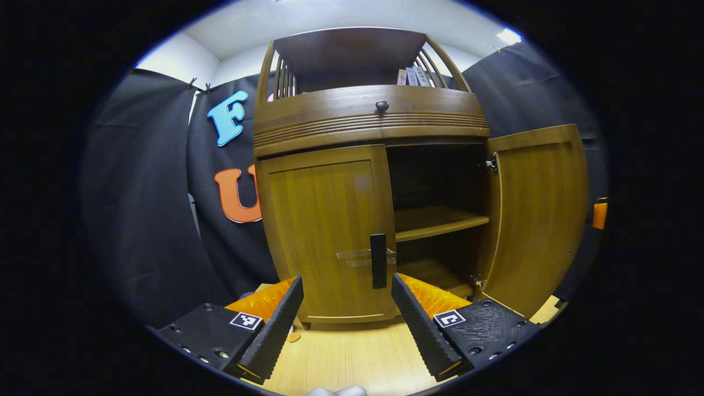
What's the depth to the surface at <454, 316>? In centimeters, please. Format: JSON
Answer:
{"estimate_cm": 6.2}
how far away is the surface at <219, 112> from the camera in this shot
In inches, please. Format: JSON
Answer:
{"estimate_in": 25.5}
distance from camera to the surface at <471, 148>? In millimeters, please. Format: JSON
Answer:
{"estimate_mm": 368}
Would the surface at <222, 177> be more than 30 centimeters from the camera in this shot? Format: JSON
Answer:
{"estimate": true}
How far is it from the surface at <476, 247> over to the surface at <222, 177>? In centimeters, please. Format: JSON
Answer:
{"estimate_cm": 104.6}
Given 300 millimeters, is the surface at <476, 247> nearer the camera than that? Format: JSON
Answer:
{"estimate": false}
